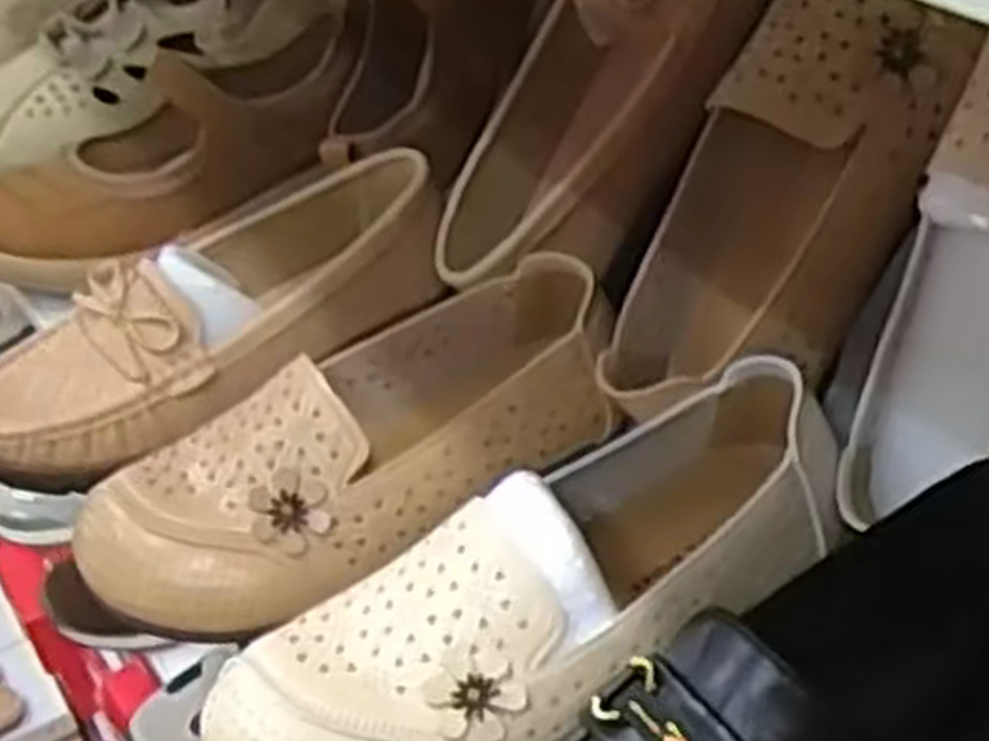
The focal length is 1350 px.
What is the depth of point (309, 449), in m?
0.482
